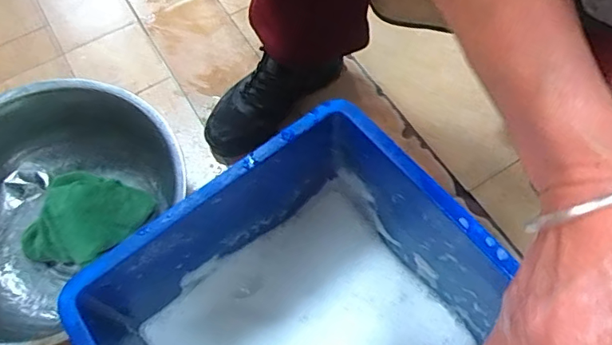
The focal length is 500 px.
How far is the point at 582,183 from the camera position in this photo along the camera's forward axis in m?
0.214

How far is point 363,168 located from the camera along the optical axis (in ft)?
1.971

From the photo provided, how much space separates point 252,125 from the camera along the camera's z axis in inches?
30.58

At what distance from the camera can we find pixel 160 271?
0.545 m

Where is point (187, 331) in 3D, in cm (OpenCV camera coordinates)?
(-14.6, 19.7, 61.5)

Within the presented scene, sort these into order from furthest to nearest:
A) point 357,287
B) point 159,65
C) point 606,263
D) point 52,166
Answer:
point 159,65
point 52,166
point 357,287
point 606,263

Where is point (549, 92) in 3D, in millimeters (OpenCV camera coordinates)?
(107, -35, 217)

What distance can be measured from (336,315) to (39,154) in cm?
51.8

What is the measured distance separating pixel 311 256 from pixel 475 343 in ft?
0.765

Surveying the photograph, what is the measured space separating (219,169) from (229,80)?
185 millimetres

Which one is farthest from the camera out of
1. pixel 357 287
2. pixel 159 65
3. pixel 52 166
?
pixel 159 65

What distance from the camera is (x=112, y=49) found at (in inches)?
36.67

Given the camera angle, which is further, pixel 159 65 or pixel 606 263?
pixel 159 65

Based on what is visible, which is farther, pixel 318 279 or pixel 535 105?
pixel 318 279

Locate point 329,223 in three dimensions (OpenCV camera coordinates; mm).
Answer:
(32, 70, 682)

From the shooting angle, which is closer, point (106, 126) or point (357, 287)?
point (357, 287)

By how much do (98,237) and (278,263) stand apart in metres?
0.271

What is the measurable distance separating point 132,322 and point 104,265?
0.441 feet

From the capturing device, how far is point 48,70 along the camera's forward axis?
2.926 feet

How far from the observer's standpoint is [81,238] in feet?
2.318

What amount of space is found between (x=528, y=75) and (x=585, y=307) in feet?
0.331

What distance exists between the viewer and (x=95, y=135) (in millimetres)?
796

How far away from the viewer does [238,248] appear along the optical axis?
65.0cm
